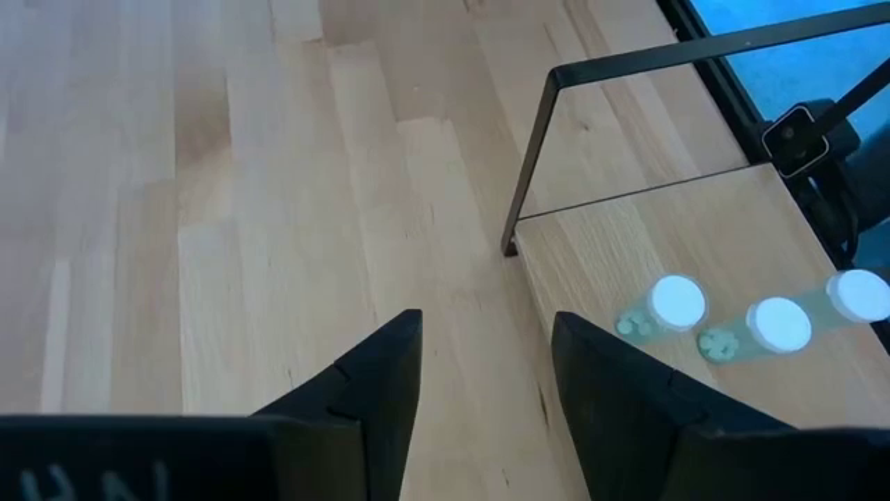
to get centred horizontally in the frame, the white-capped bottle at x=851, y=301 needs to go left.
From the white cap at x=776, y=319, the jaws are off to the left as seen in the photo.
